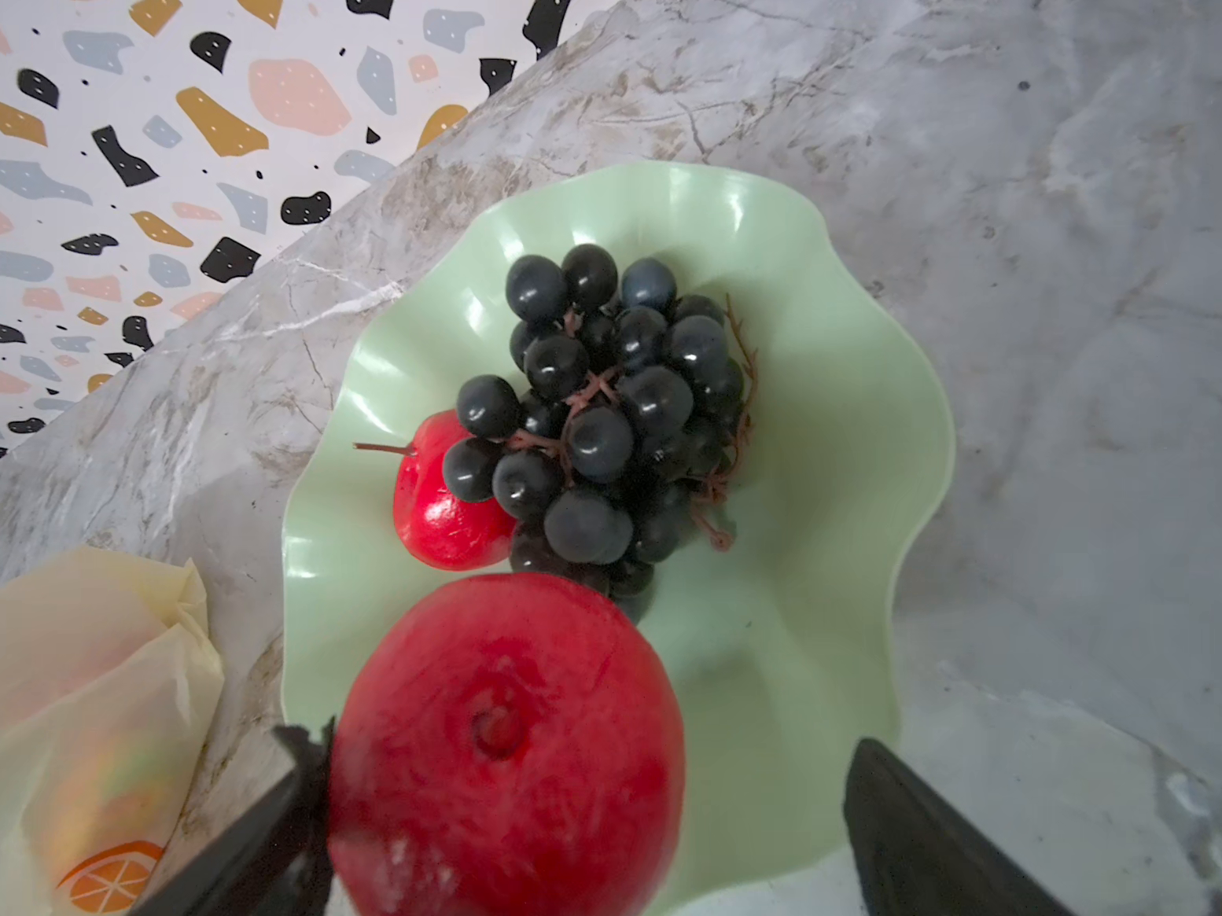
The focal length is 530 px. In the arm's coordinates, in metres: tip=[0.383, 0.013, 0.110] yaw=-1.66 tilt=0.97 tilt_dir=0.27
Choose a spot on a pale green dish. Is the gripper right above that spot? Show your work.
Pale green dish: at (764, 623)
Spot straight below the gripper: (602, 770)
Offset right in the picture ≈ 0.016 m
Offset up in the picture ≈ 0.035 m
Picture right, in the arm's axes = (cos(yaw), sin(yaw)) = (cos(-1.66), sin(-1.66)) = (-0.089, -0.996)
Picture up, in the arm's axes = (-sin(yaw), cos(yaw)) = (0.996, -0.089)
Move = offset right × picture right + offset up × picture up = 0.016 × (-0.089, -0.996) + 0.035 × (0.996, -0.089) = (0.033, -0.019) m
Goal = tip + move = (0.383, 0.013) + (0.033, -0.019) = (0.416, -0.006) m
Distance to move = √(0.033² + (-0.019)²) = 0.038 m
Lined up (within 0.02 m)? 0.038 ≥ 0.02, so no
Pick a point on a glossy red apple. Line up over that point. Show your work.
Glossy red apple: at (455, 535)
Spot straight below the gripper: (602, 770)
Offset right in the picture ≈ -0.075 m
Offset up in the picture ≈ 0.062 m
Picture right, in the arm's axes = (cos(yaw), sin(yaw)) = (cos(-1.66), sin(-1.66)) = (-0.089, -0.996)
Picture up, in the arm's axes = (-sin(yaw), cos(yaw)) = (0.996, -0.089)
Move = offset right × picture right + offset up × picture up = -0.075 × (-0.089, -0.996) + 0.062 × (0.996, -0.089) = (0.068, 0.069) m
Goal = tip + move = (0.383, 0.013) + (0.068, 0.069) = (0.451, 0.082) m
Distance to move = √(0.068² + 0.069²) = 0.097 m
Lined up already (within 0.02 m)? 0.097 ≥ 0.02, so no
